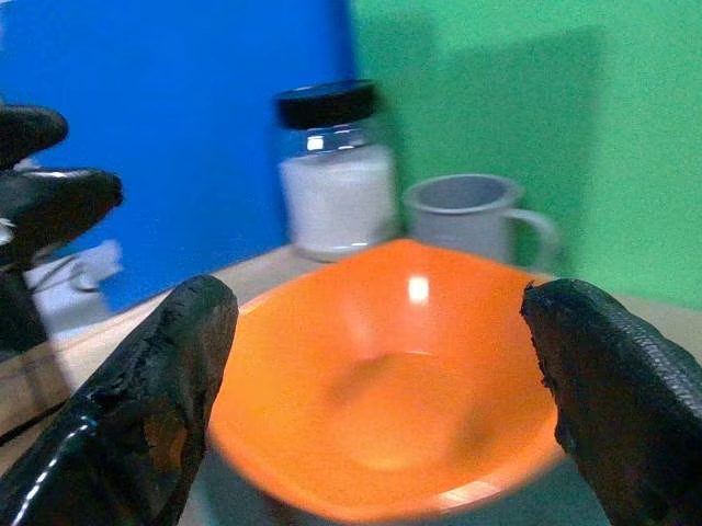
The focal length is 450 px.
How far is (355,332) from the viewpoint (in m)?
0.310

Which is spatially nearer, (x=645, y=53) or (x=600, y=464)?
(x=600, y=464)

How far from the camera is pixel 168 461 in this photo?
0.214ft

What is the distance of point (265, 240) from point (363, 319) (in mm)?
228

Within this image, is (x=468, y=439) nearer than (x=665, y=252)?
Yes

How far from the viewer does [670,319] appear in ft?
1.047

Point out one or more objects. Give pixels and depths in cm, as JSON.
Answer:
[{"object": "bowl", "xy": [385, 373], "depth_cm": 28.8}]

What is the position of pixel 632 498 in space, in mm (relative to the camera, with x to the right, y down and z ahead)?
(41, 35, 66)

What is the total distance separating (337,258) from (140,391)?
405 mm

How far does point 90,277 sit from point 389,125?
333 millimetres

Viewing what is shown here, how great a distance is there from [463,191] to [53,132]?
31.1cm

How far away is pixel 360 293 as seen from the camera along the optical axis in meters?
0.317

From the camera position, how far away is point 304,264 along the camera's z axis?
0.475 meters

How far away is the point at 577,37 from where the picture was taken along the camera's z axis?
1.004ft

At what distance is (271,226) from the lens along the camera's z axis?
0.506m

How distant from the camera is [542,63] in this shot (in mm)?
330

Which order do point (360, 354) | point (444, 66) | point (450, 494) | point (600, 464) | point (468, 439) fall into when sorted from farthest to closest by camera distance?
point (444, 66) > point (360, 354) > point (468, 439) > point (450, 494) > point (600, 464)

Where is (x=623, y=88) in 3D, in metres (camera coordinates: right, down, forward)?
(0.182, -0.114, 0.296)
